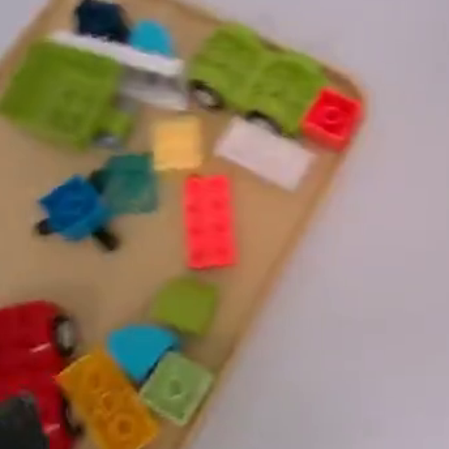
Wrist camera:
Work out how much the end effector should move sideways and vertically to point at the small yellow block at (x=118, y=419). Tell me briefly.
About 10.1 cm left and 15.5 cm down.
How far forward, along the gripper's axis, is the small yellow block at (x=118, y=419) from the tips of the jaws? Tell me briefly.
Roughly 14.9 cm ahead of the tips.
